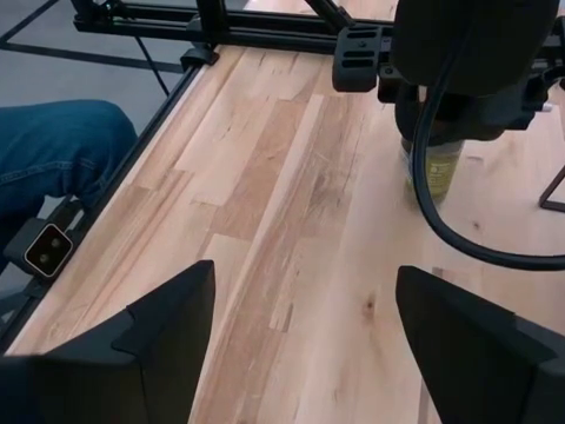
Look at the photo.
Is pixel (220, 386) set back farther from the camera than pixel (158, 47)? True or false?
False.
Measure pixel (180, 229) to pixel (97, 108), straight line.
37.8 centimeters.
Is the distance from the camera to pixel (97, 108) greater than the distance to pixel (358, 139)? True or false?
True.
